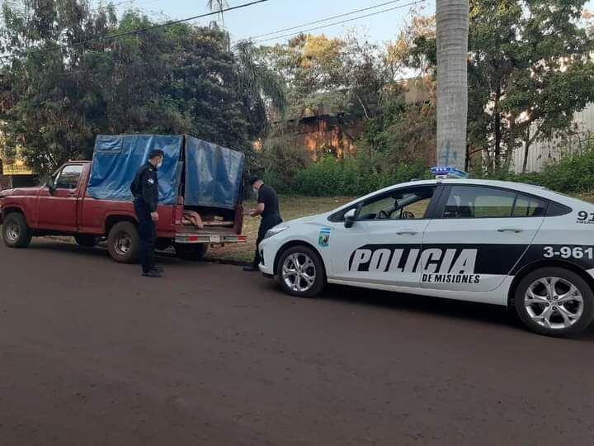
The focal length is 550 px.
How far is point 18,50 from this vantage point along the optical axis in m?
16.8

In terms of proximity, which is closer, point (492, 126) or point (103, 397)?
point (103, 397)

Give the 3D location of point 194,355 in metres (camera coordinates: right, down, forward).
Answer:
(-0.88, 1.14, 4.73)

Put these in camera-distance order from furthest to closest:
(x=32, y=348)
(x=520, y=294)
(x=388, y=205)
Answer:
(x=388, y=205) > (x=520, y=294) > (x=32, y=348)

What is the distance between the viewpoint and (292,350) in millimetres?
4941

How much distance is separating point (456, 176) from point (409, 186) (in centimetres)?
86

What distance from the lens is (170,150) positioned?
30.5 feet

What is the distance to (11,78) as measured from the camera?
17547mm

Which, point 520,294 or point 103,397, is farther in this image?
point 520,294

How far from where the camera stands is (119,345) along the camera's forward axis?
4941mm

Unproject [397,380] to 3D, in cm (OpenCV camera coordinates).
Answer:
(78, 122, 426)

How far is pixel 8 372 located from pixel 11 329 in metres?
1.26

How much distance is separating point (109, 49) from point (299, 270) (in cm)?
1283

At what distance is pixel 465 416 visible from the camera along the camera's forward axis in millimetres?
3643

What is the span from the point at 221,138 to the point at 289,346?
17033 millimetres

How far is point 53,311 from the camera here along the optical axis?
610cm

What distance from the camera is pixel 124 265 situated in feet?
30.9

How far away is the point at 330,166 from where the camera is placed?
90.5 feet

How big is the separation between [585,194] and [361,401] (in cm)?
1687

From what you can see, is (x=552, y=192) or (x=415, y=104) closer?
(x=552, y=192)

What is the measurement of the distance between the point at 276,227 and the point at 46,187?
5.55 m

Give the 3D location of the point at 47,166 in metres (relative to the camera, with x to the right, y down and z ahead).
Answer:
(-8.56, -1.94, 18.84)

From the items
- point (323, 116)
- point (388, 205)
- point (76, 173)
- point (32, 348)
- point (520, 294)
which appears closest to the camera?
point (32, 348)
